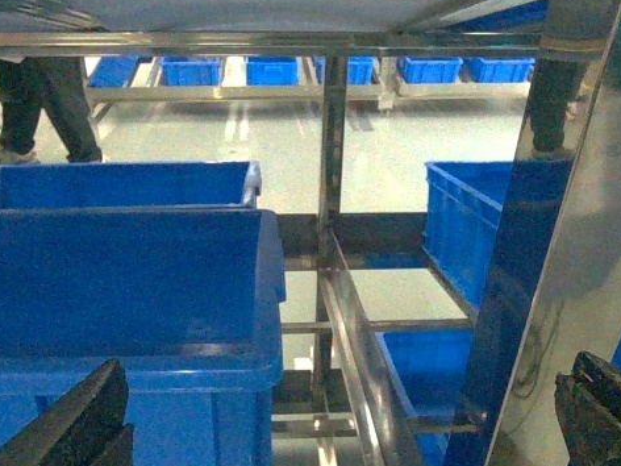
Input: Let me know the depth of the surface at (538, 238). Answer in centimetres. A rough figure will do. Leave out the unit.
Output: 18
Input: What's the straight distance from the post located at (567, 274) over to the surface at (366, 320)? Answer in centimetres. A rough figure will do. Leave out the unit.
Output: 49
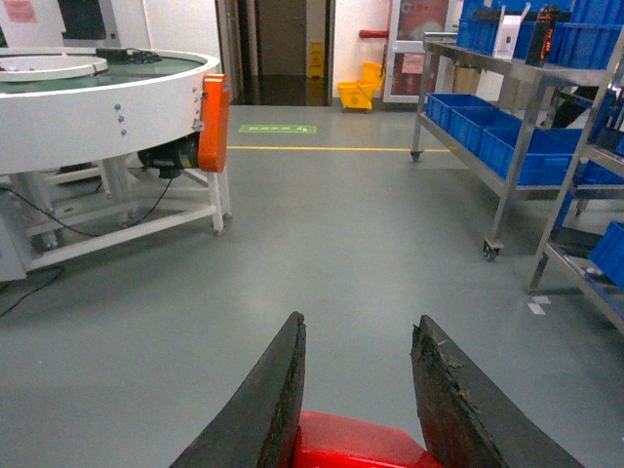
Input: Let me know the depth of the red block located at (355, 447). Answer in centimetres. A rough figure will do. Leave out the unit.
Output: 8
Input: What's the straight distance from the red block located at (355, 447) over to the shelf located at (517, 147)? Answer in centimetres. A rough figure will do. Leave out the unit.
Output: 190
